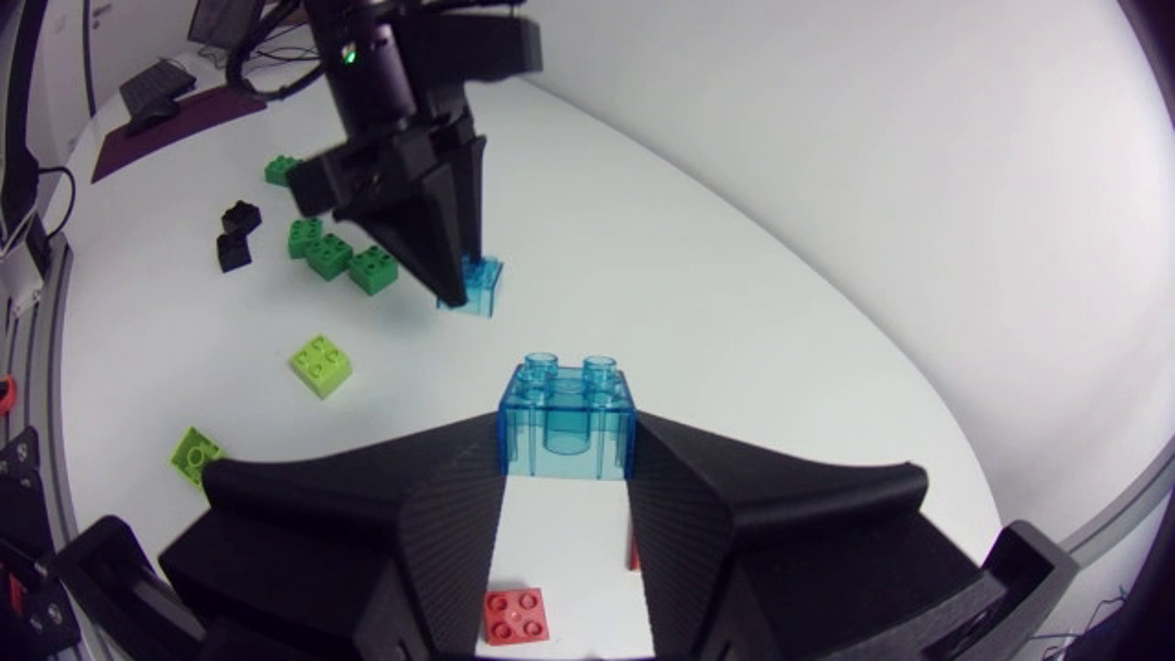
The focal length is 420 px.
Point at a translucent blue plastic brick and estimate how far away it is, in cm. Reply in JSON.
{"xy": [564, 410], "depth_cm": 9.7}
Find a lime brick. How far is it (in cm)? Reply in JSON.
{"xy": [320, 364], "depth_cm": 23.5}
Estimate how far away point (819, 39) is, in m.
0.423
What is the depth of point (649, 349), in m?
0.359
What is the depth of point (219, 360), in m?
0.227
